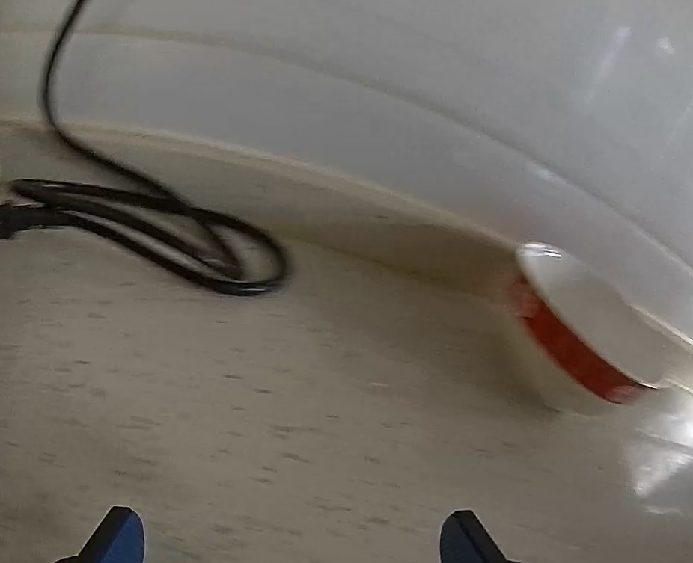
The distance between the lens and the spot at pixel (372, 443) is 6.6 inches.
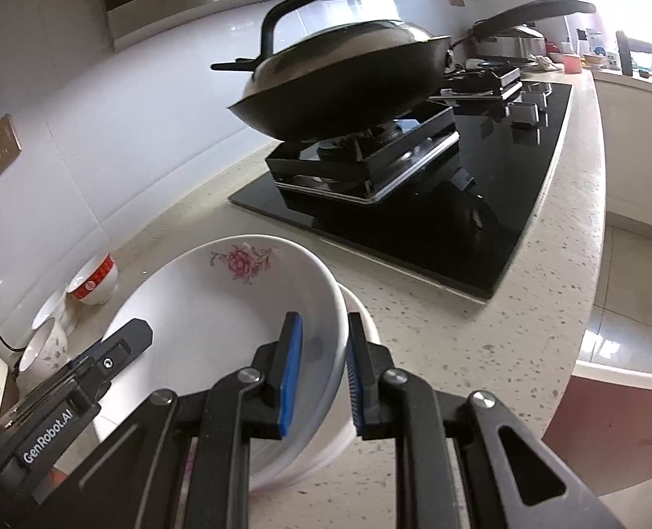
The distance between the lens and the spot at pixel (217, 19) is 15.4 inches.
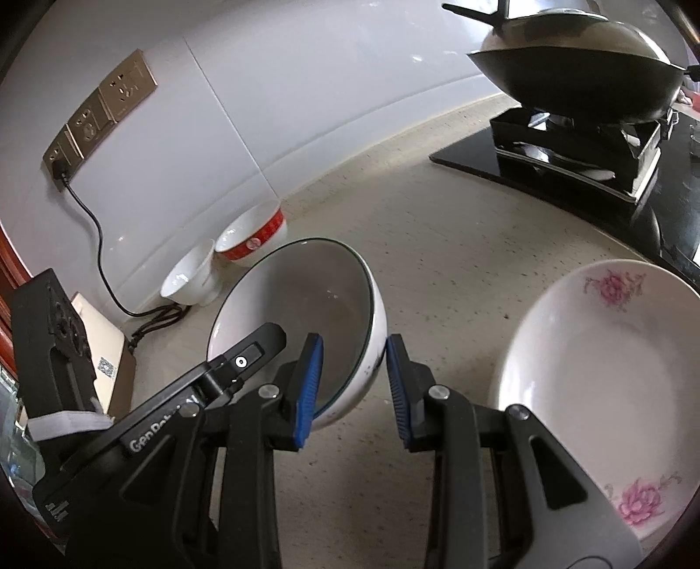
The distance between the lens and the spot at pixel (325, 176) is 15.8 inches.
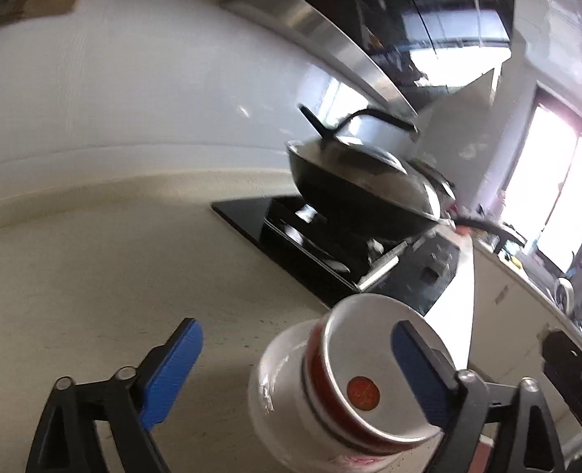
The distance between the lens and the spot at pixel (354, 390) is 5.7 inches.
